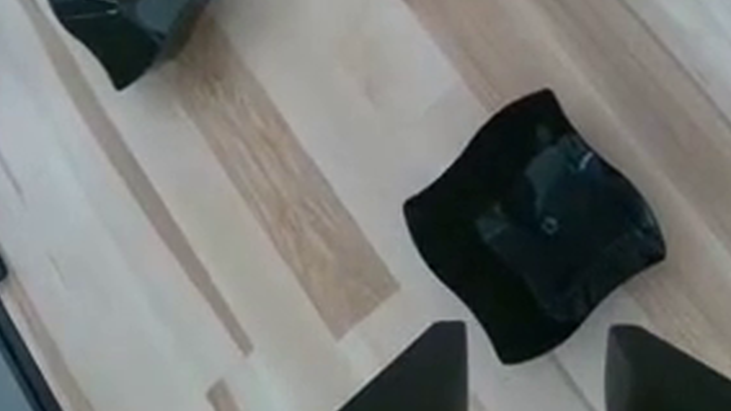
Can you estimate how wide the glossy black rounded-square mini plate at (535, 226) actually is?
About 8.6 centimeters, judging by the image.
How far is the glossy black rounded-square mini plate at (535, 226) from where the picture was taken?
Somewhere near 36.4 centimeters.
